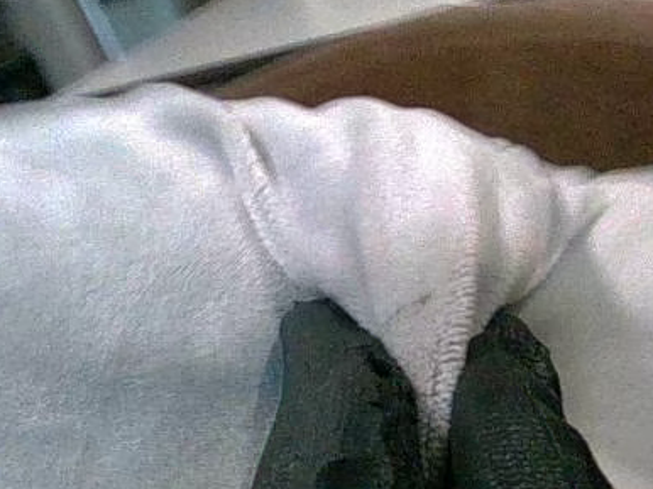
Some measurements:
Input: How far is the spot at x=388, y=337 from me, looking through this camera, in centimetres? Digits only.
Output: 7.6
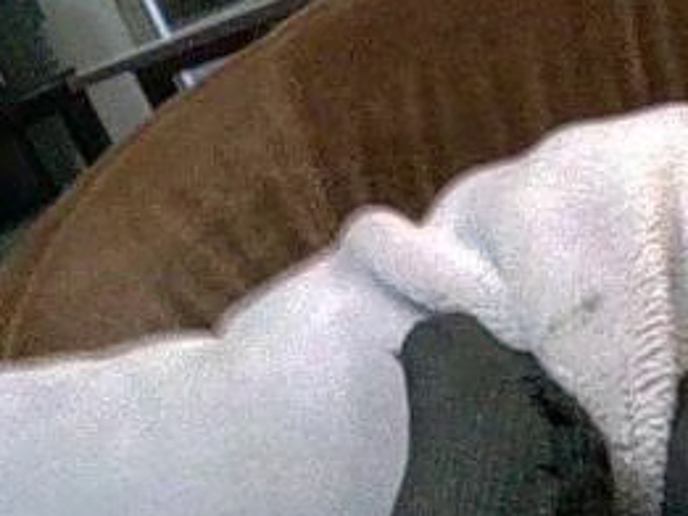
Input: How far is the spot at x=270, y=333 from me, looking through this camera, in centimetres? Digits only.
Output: 12.5
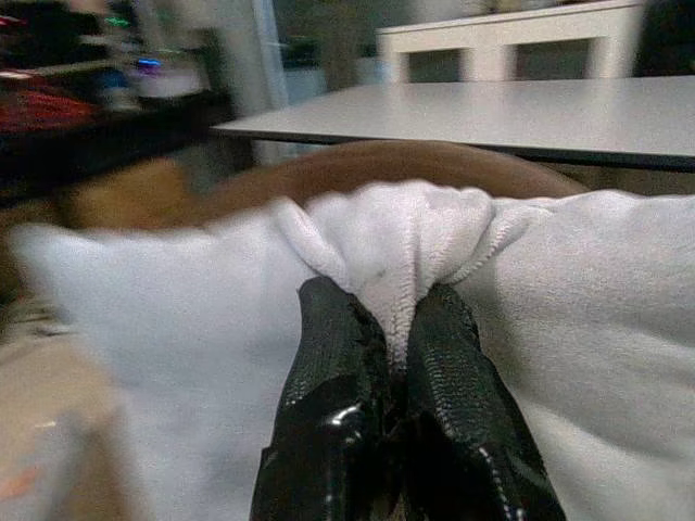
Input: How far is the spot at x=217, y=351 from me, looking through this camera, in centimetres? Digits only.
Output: 11.1
